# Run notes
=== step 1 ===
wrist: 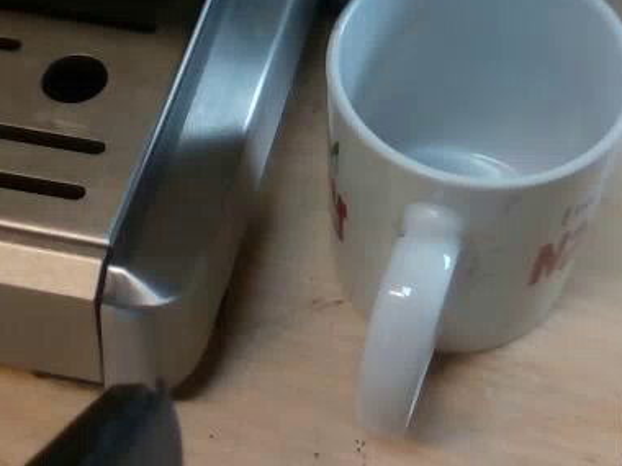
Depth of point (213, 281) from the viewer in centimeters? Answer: 29.2
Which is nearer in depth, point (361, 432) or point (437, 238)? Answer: point (437, 238)
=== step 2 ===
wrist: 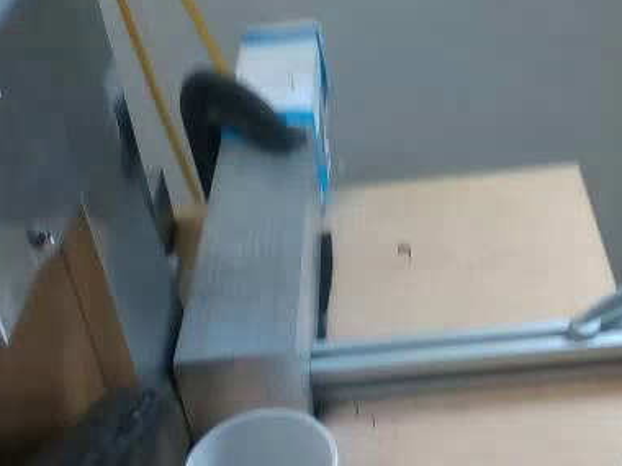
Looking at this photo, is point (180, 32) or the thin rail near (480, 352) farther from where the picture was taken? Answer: point (180, 32)
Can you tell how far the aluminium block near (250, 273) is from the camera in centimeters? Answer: 68.4
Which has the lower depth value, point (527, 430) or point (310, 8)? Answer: point (527, 430)
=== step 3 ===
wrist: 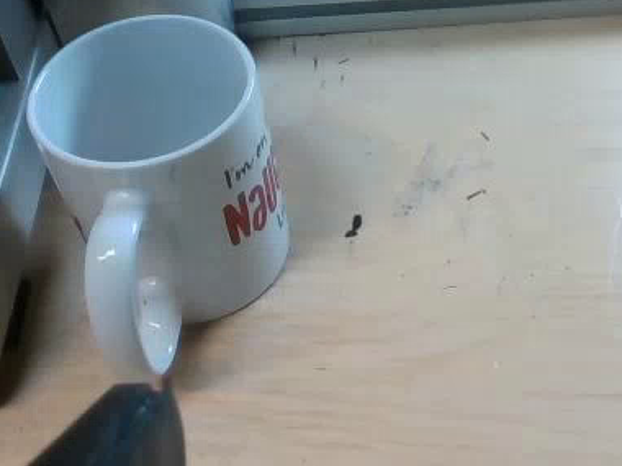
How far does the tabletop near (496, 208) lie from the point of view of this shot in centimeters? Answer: 43.6
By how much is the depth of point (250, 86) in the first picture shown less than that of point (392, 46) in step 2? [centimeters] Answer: 112.7
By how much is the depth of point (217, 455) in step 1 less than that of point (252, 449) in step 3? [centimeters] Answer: 7.0
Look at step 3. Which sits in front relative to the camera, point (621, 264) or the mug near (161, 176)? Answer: mug near (161, 176)
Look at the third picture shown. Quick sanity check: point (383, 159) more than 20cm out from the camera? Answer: yes
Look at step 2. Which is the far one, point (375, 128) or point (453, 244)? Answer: point (375, 128)
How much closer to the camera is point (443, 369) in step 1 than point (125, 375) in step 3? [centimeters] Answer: 5.4
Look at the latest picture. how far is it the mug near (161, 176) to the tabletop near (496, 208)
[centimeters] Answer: 16.1
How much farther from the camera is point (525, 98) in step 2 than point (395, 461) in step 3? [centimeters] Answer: 110.7
